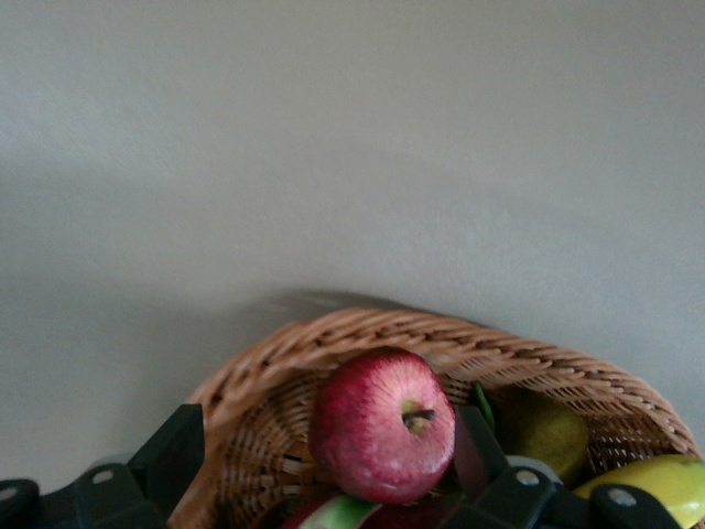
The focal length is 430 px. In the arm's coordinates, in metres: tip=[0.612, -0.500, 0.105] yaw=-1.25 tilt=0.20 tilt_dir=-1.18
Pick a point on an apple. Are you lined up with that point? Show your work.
Apple: pixel (380, 425)
Going straight down, the gripper lands at: (317, 393)
Gap right in the image ≈ 0.026 m
Gap up in the image ≈ -0.011 m
Image right, in the arm's axes = (cos(yaw), sin(yaw)) = (cos(-1.25), sin(-1.25)) = (0.315, -0.949)
Image up, in the arm's axes = (-sin(yaw), cos(yaw)) = (0.949, 0.315)
Move = gap right × image right + gap up × image up = 0.026 × (0.315, -0.949) + (-0.011) × (0.949, 0.315) = (-0.002, -0.028) m
New position = tip + move = (0.612, -0.500) + (-0.002, -0.028) = (0.610, -0.528) m
Length of the move = √((-0.002)² + (-0.028)²) = 0.028 m
Lined up (within 0.02 m)? 0.028 ≥ 0.02, so no
